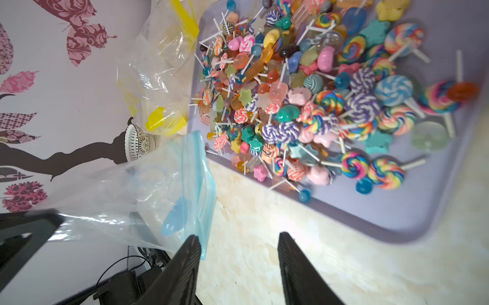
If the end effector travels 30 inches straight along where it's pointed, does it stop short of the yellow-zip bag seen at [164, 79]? No
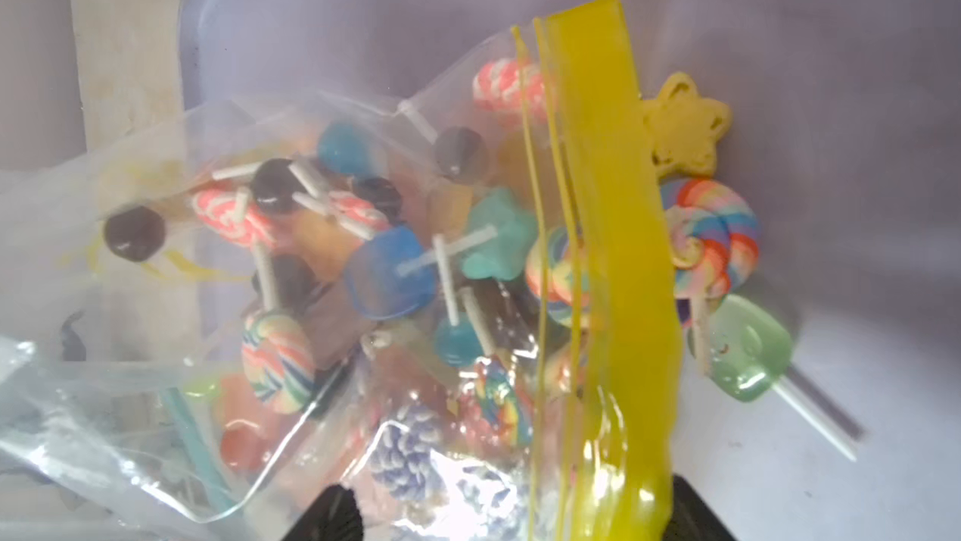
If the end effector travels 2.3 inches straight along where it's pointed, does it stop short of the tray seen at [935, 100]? No
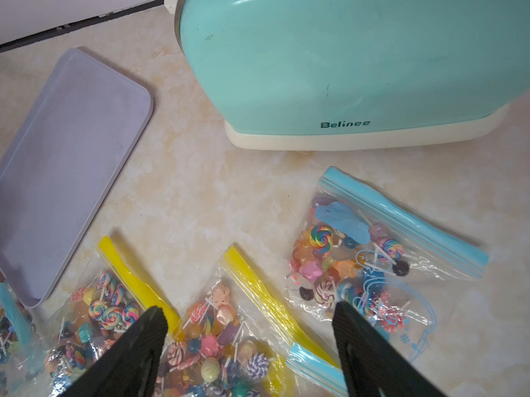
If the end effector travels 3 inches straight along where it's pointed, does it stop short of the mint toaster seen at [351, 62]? Yes
